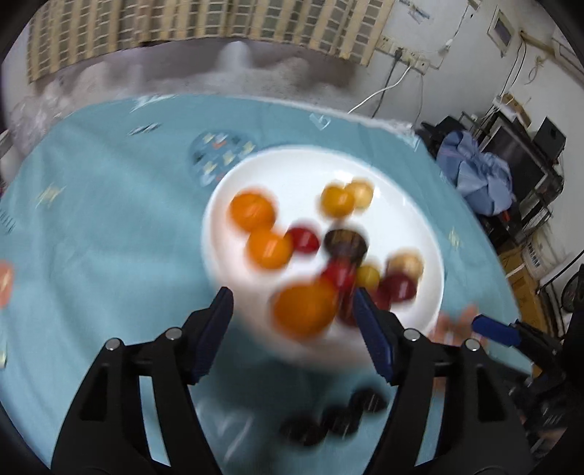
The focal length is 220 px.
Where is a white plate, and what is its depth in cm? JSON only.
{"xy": [296, 174], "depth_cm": 26.6}
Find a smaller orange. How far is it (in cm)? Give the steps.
Location: (268, 249)
Edge pixels: (247, 242), (291, 256)
Apparent span = √((291 - 247)² + (256 - 242)²) = 46 px
True span ≈ 3.6 cm
Distance = focal length · true span / apparent span = 220 · 3.6 / 46 = 17.2 cm
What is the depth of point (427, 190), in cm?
34.4
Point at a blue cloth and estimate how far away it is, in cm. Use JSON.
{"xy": [104, 254], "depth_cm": 15.5}
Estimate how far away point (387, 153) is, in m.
0.382
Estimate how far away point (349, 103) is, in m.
0.891
